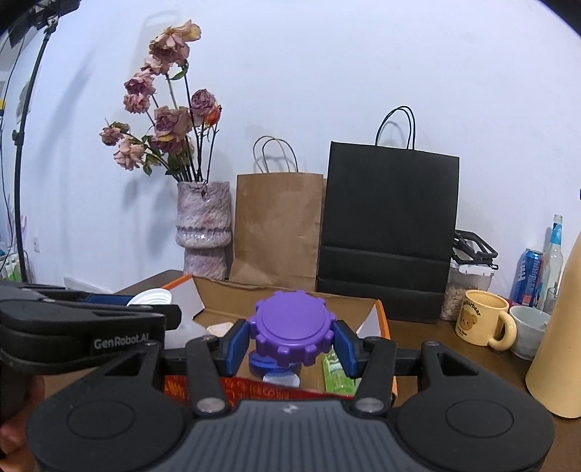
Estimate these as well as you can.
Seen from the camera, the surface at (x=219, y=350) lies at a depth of 4.0 inches.
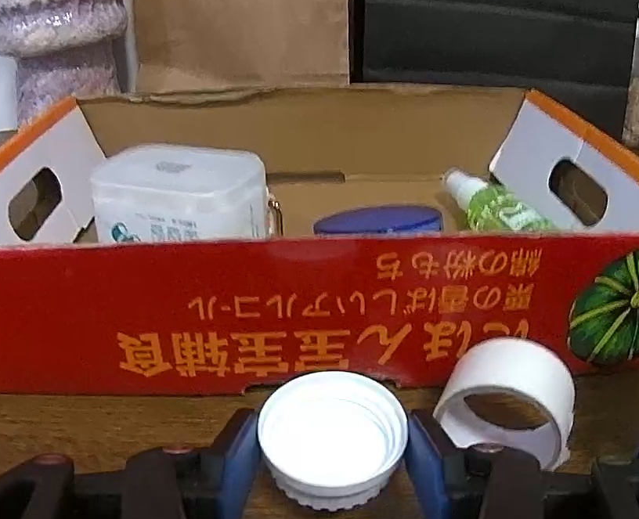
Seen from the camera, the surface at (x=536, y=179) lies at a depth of 14.3 inches.
